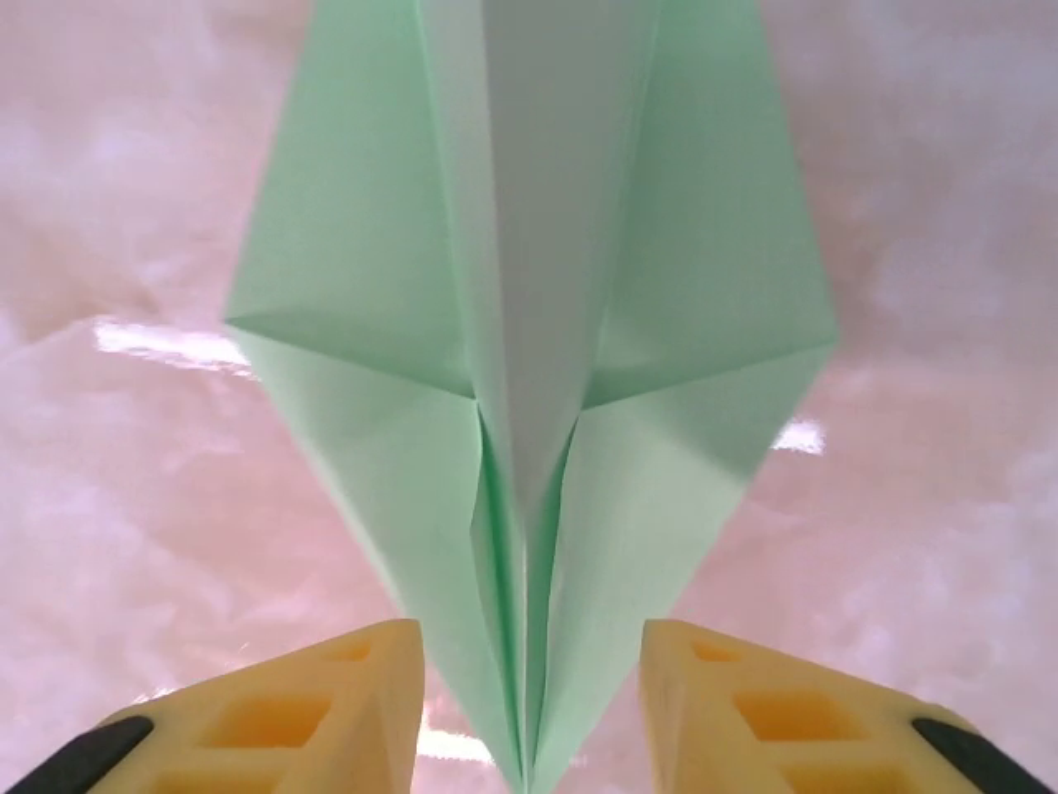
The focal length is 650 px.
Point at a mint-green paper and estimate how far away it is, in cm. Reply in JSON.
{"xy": [531, 315], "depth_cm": 11.1}
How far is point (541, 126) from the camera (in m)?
0.109
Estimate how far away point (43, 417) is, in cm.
14.2
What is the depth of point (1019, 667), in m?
0.146
